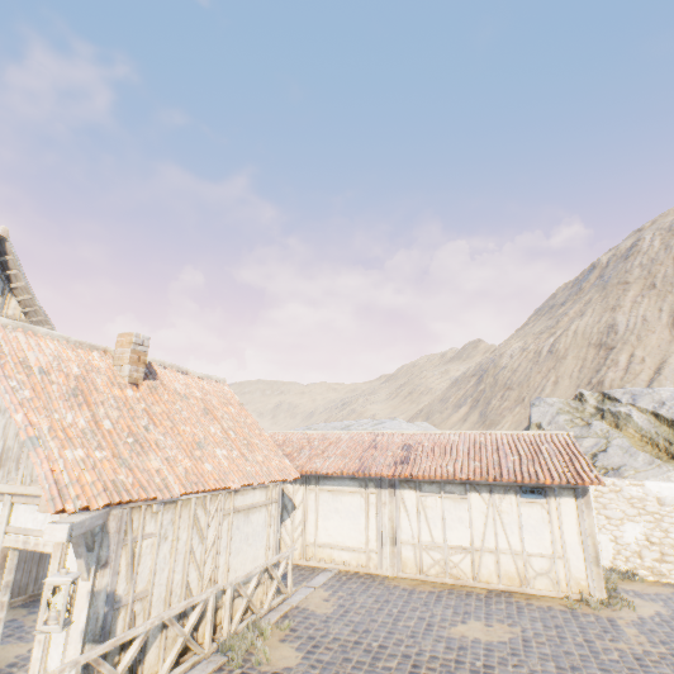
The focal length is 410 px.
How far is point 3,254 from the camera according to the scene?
12360mm

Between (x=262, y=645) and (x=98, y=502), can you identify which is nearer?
(x=98, y=502)

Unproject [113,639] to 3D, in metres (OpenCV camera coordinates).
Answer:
(-3.20, 4.31, 5.86)

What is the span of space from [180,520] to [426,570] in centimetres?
848

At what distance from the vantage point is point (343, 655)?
317 inches

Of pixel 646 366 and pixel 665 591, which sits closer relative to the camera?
pixel 665 591

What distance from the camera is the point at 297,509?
1456 centimetres

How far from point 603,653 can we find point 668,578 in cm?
714

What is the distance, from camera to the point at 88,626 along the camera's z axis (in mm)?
5805

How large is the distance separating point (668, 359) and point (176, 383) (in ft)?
154

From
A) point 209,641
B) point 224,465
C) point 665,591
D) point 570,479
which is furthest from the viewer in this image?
point 665,591

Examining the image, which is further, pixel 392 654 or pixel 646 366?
pixel 646 366

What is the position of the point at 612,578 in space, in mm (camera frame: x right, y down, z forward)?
(8085, 7086, 12316)

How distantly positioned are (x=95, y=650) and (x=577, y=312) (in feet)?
234

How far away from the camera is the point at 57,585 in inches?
191

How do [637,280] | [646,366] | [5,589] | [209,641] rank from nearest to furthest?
[5,589] → [209,641] → [646,366] → [637,280]

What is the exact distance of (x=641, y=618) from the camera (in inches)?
403

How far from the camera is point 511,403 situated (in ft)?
172

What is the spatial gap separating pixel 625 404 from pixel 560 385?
30.5 metres

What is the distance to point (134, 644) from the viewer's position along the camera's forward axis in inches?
244

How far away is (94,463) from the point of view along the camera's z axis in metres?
6.49

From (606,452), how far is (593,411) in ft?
16.8

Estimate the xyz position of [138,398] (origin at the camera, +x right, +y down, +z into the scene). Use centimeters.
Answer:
(-444, 137, 902)
